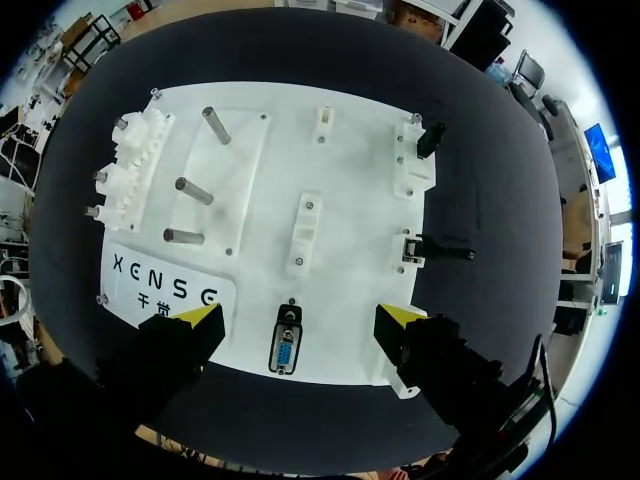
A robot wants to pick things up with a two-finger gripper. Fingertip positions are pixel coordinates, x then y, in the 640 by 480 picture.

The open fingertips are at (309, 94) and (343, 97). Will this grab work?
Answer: No

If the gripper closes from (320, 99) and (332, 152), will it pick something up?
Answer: Yes

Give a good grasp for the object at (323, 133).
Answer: [[303, 121], [344, 129]]

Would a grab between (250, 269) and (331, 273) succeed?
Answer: No

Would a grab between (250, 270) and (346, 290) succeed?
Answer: No

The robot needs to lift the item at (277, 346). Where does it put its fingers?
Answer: [[258, 326], [315, 335]]

